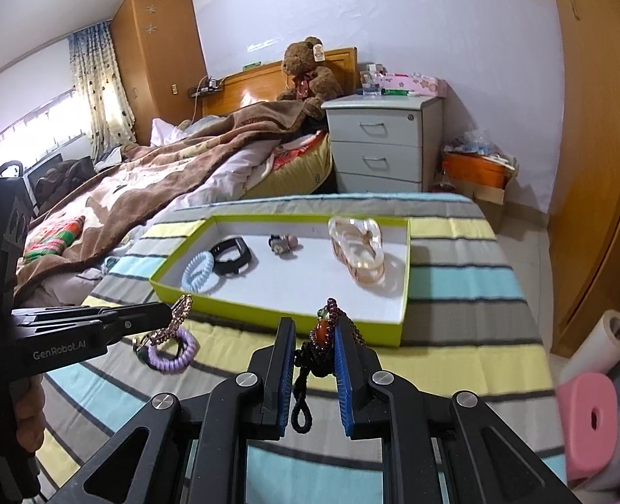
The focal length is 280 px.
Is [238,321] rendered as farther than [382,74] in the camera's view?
No

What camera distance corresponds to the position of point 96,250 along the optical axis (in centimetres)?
56.7

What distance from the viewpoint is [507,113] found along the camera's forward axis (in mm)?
917

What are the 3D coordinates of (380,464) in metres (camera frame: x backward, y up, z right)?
(-0.137, -0.139, 0.047)

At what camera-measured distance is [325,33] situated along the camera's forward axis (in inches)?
47.83

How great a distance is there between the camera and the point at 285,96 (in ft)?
3.97

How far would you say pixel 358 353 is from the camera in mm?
90

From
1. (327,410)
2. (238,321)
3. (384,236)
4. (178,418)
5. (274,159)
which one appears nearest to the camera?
(178,418)

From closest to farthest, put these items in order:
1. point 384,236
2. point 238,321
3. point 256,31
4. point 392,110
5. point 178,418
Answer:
1. point 178,418
2. point 238,321
3. point 384,236
4. point 392,110
5. point 256,31

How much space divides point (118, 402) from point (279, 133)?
105.2cm

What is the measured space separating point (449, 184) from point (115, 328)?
1176 mm

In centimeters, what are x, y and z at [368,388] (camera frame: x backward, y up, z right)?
(-7.2, -4.0, 1.7)

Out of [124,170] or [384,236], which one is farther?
[124,170]

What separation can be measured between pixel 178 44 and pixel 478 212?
8.239 feet

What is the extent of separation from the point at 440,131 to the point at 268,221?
111.2cm

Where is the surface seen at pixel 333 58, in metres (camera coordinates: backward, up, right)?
(-1.193, 1.024, 0.120)

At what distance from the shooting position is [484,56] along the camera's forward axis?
2.721 ft

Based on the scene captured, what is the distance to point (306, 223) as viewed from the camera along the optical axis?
1.147 feet

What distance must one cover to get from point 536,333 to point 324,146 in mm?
1076

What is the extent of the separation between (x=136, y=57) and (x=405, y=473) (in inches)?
105.80

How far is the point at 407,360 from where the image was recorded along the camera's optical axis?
0.654 feet

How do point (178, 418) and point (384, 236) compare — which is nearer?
point (178, 418)

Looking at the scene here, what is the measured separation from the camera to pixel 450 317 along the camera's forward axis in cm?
22.3
